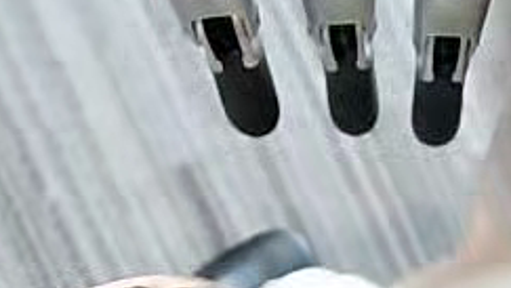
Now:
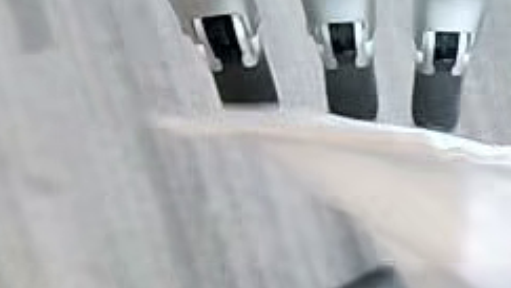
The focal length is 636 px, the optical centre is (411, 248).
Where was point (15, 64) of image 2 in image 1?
out of view
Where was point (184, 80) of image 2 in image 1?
[0, 64]
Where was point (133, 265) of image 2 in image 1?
out of view
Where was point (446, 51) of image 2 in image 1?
on the gripper
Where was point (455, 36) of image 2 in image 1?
on the gripper
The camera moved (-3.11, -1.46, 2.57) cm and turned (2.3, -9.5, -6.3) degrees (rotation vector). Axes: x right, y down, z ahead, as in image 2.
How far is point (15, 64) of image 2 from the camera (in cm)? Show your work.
Same point in image 1: out of view, so can't triangulate
Depth: about 56.1 cm
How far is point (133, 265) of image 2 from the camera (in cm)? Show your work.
Same point in image 1: out of view, so can't triangulate
Depth: about 55.6 cm
